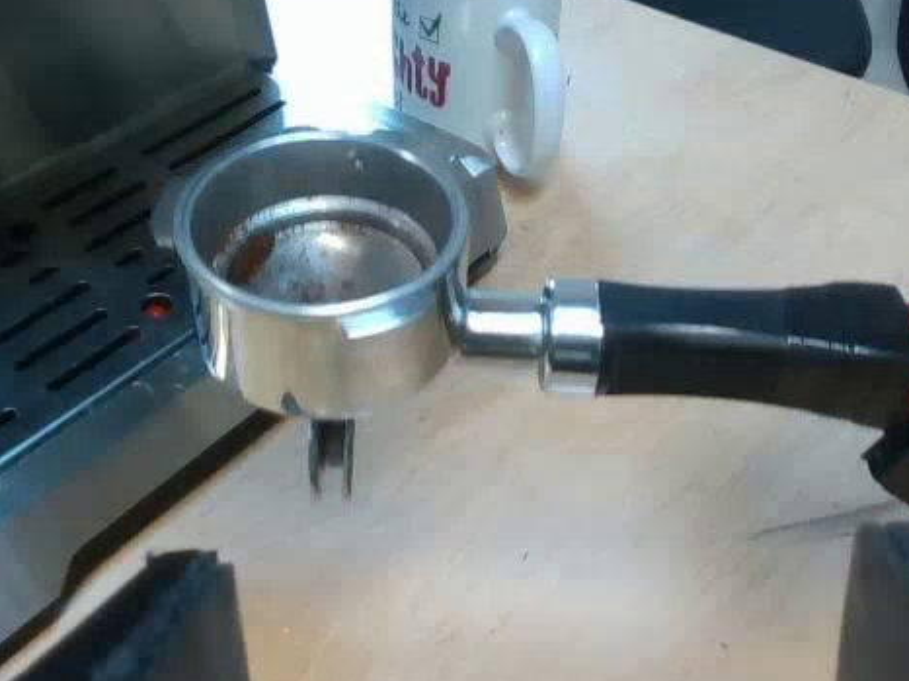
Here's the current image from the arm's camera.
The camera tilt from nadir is 49°.
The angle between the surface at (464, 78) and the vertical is 5°.
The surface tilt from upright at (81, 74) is 1°.
